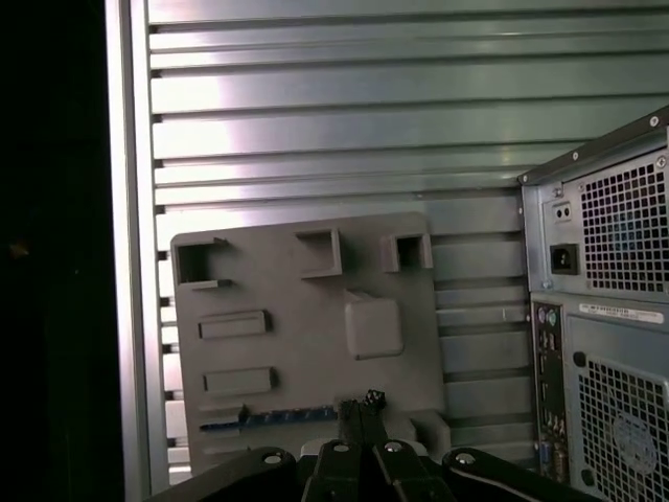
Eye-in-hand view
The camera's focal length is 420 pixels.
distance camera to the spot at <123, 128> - 35.7 cm.
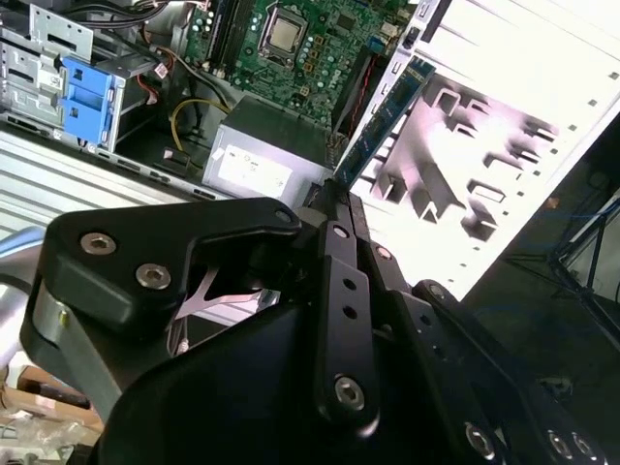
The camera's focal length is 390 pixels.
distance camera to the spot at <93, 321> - 7.3 cm.
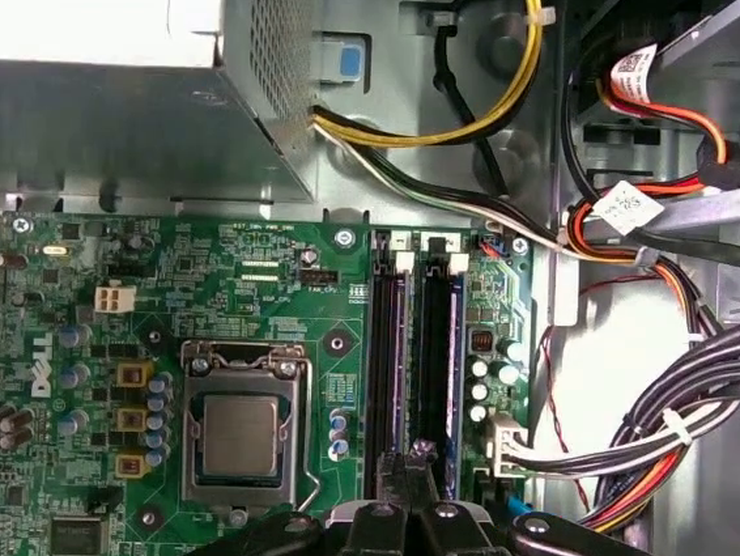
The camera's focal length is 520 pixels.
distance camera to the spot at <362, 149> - 20.1 cm.
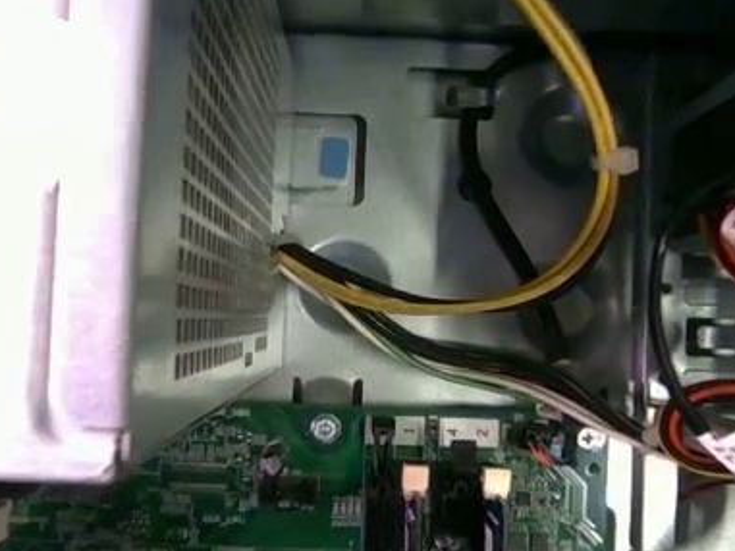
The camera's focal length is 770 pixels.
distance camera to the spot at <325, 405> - 21.1 cm.
